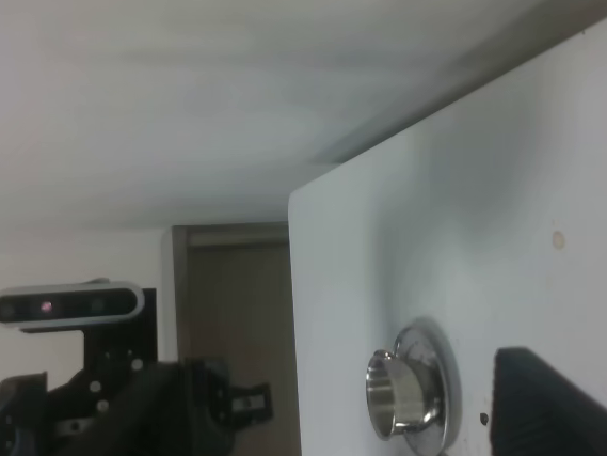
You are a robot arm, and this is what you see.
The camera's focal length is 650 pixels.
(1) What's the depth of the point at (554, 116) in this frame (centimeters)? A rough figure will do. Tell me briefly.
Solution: Approximately 34 cm.
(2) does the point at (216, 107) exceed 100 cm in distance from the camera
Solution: no
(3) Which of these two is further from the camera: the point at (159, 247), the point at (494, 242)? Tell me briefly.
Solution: The point at (159, 247).
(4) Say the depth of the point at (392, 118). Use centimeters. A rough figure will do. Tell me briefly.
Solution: 58 cm from the camera.
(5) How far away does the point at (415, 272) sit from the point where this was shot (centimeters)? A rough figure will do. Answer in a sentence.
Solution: It's roughly 50 cm from the lens.
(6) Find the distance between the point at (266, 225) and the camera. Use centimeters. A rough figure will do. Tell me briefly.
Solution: Estimated at 111 cm.
